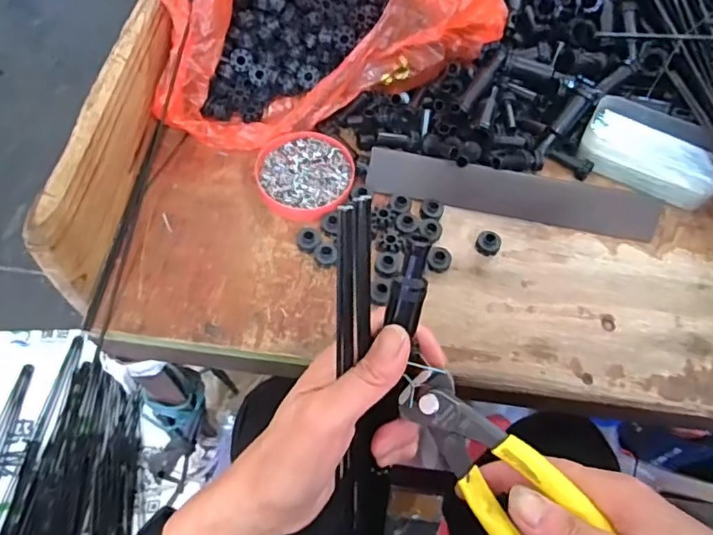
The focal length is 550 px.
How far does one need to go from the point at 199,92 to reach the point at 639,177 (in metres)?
0.387

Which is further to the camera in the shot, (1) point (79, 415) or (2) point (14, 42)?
(2) point (14, 42)

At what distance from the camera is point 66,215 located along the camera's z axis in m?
0.351

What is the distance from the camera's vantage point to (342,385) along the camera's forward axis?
0.868ft

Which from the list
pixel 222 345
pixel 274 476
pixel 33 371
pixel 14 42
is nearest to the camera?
pixel 274 476

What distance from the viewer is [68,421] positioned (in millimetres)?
1098

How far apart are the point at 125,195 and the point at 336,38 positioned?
221 mm

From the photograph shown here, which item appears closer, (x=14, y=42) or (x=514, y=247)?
(x=514, y=247)

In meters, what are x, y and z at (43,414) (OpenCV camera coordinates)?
(-0.631, 0.297, 1.110)

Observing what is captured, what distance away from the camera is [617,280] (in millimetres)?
445

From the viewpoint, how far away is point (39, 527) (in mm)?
1005

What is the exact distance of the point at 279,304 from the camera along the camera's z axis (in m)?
0.410

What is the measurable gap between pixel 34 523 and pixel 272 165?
93.0 cm

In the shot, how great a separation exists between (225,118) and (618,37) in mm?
384

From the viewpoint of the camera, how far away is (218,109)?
488mm

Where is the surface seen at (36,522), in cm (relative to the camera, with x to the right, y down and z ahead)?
(-58.6, 46.7, 100.7)

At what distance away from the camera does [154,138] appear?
1.581 feet

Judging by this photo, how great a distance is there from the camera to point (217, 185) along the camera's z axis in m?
0.461

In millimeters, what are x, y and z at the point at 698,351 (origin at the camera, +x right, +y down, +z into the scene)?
(259, 64, 417)

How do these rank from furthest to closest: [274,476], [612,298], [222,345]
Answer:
[612,298] → [222,345] → [274,476]

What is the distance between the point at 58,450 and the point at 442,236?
974 mm

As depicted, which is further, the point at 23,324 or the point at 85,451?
the point at 23,324

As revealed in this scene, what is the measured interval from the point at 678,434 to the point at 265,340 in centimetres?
69.1
